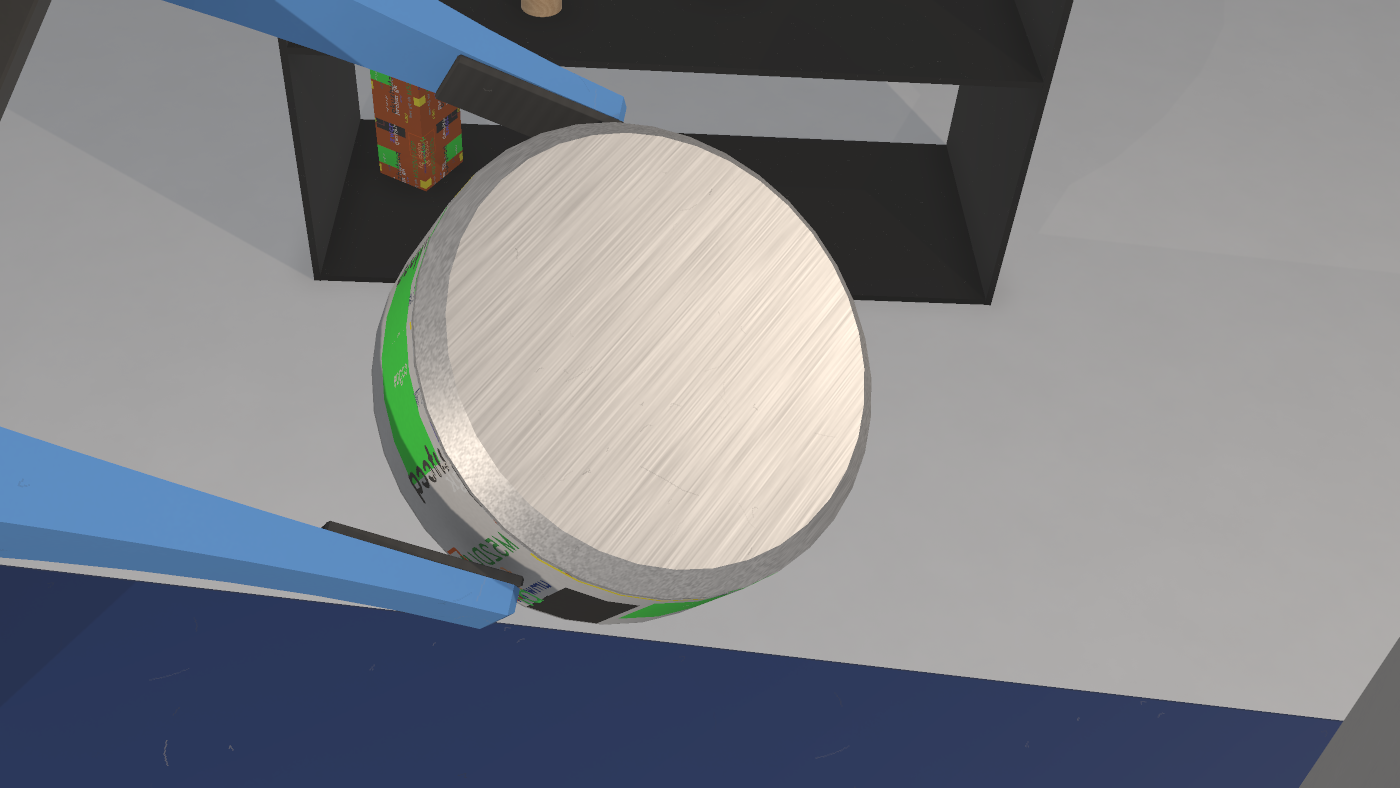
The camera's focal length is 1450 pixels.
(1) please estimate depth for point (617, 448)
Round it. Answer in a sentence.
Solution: Point (617, 448) is at a depth of 23 cm.
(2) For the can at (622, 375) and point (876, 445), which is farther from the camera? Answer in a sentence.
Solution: Of the can at (622, 375) and point (876, 445), the more remote from the camera is point (876, 445).
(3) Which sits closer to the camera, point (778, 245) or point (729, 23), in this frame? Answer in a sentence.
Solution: Comparing point (778, 245) and point (729, 23), the smaller distance from the camera belongs to point (778, 245).
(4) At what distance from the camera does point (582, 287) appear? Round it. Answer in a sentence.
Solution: Point (582, 287) has a depth from the camera of 24 cm.
